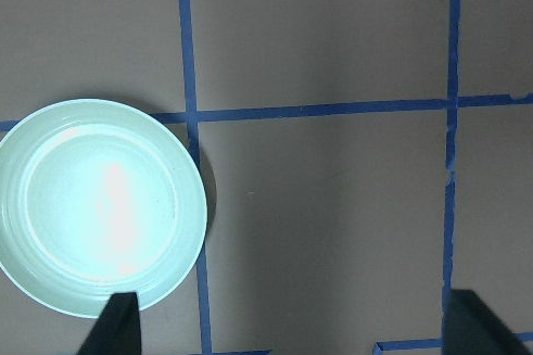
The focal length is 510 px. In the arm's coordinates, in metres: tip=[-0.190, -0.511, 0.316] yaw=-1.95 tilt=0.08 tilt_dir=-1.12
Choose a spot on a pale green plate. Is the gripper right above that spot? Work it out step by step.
Pale green plate: pixel (94, 204)
Spot straight below the gripper: (256, 175)
Error right in the picture ≈ -0.147 m
Error up in the picture ≈ -0.024 m
Picture right, in the arm's axes = (cos(yaw), sin(yaw)) = (cos(-1.95), sin(-1.95)) = (-0.370, -0.929)
Picture up, in the arm's axes = (-sin(yaw), cos(yaw)) = (0.929, -0.370)
Move = error right · picture right + error up · picture up = -0.147 · (-0.370, -0.929) + (-0.024) · (0.929, -0.370) = (0.032, 0.145) m
Goal = tip + move = (-0.190, -0.511) + (0.032, 0.145) = (-0.158, -0.366) m
Length of the move = √(0.032² + 0.145²) = 0.148 m
Lined up (within 0.02 m)? 0.148 ≥ 0.02, so no
